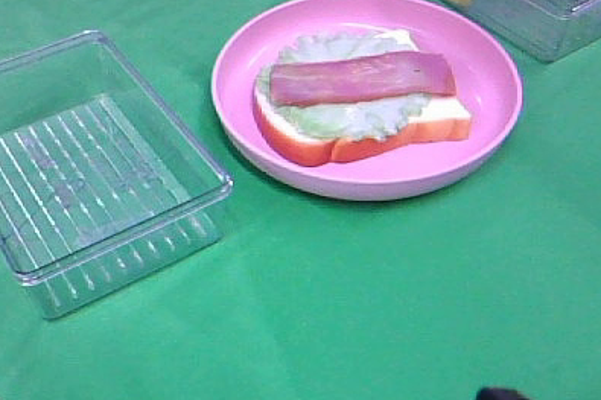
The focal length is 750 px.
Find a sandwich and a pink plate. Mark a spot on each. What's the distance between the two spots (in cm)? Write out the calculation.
Sandwich: pixel (344, 98), depth ≈ 50.9 cm
Pink plate: pixel (408, 171), depth ≈ 49.8 cm
Gap in the image plane ≈ 6.5 cm
Depth gap = 50.9 - 49.8 = 1.1 cm
Distance = sqrt(gap in the image plane^2 + depth gap^2) = sqrt(6.5^2 + 1.1^2) = 6.6 cm
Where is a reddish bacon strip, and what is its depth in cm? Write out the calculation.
Position in the image: (400, 72)
Opposite edges: (270, 85), (450, 71)
Apparent span = sqrt((450 - 270)^2 + (85 - 71)^2) = 181 px
Physical span ≈ 12.5 cm
Distance = focal length * physical span / apparent span = 750 * 12.5 / 181 = 51.8 cm
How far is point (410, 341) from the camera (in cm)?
41.9
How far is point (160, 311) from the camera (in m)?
0.44
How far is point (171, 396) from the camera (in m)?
0.40
